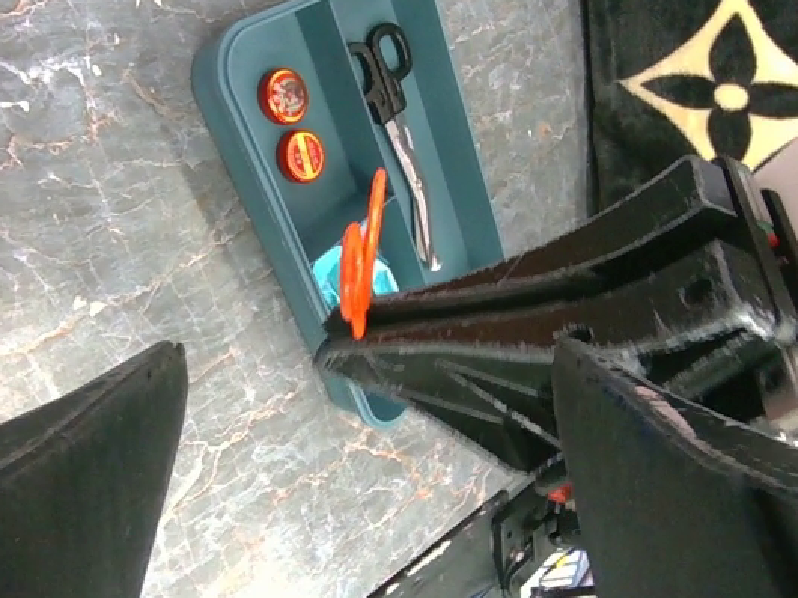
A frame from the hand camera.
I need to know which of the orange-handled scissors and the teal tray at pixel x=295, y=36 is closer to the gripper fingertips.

the orange-handled scissors

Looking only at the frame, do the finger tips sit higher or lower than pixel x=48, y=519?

higher

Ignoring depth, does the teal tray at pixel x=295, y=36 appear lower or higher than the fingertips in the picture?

higher

